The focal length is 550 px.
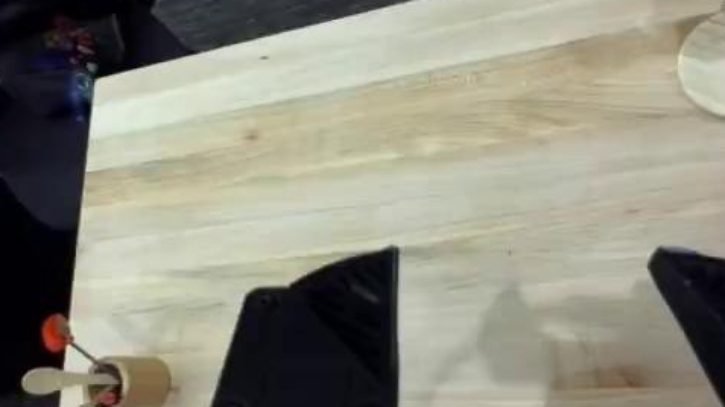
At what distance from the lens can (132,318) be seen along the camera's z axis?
64.0 cm

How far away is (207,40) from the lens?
77.44 inches

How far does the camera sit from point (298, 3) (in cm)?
185.5

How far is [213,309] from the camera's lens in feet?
1.975

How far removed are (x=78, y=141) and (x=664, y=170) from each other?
1.224 metres

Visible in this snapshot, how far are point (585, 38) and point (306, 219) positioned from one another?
32.8 centimetres

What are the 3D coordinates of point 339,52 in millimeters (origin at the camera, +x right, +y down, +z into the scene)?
(-24, -167, 627)

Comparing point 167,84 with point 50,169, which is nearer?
point 167,84

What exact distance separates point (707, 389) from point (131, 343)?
1.877 feet

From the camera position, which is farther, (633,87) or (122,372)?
(122,372)

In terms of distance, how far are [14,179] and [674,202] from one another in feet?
4.528

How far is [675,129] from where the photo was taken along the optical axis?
0.466 meters

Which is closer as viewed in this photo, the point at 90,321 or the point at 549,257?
the point at 549,257

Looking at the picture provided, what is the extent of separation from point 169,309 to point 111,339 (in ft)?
0.273

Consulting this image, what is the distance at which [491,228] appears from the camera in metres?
0.506

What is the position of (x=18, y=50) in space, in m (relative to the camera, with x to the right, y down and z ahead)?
(-0.752, -0.334, 1.291)

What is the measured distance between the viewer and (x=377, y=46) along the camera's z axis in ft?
2.000

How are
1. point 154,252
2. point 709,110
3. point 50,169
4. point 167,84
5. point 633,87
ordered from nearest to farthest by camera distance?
point 709,110 < point 633,87 < point 154,252 < point 167,84 < point 50,169

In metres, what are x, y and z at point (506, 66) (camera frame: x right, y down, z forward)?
(0.143, -0.135, 0.544)

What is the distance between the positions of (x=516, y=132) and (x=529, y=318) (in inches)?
6.88

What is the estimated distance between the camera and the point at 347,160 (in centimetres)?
58.6

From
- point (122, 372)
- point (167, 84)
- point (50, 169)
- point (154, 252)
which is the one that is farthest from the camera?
point (50, 169)

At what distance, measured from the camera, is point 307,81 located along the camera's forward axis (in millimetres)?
633
